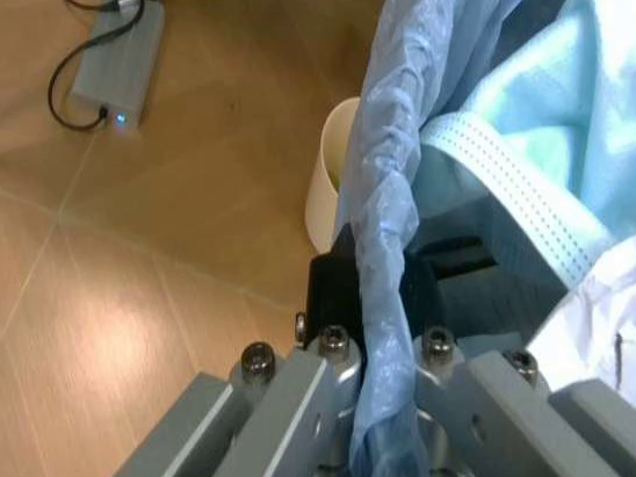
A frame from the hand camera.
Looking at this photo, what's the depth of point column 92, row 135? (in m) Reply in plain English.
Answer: Measured from the camera, point column 92, row 135 is 0.90 metres away.
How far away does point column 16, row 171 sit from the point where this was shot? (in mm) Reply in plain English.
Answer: The range from the camera to point column 16, row 171 is 832 millimetres.
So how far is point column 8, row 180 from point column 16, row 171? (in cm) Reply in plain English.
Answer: The 3D distance between point column 8, row 180 and point column 16, row 171 comes to 2 centimetres.
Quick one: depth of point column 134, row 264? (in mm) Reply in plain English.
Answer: Point column 134, row 264 lies at roughly 847 millimetres from the camera.
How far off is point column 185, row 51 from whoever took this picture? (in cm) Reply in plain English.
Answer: The z-distance from the camera to point column 185, row 51 is 102 centimetres.
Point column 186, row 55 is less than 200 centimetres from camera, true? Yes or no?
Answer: Yes
